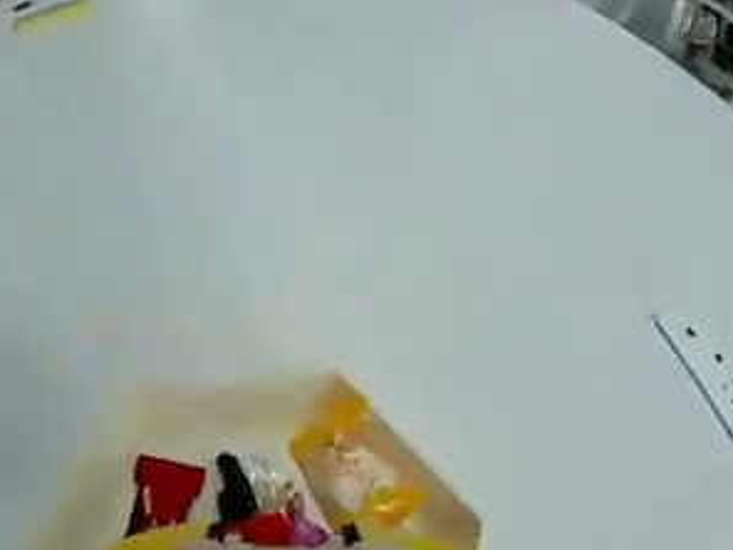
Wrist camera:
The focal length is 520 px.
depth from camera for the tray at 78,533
8.9 in
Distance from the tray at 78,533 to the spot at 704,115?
37.2 in
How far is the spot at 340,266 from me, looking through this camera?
14.9 in
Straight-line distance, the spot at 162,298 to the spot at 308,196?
5.9 in
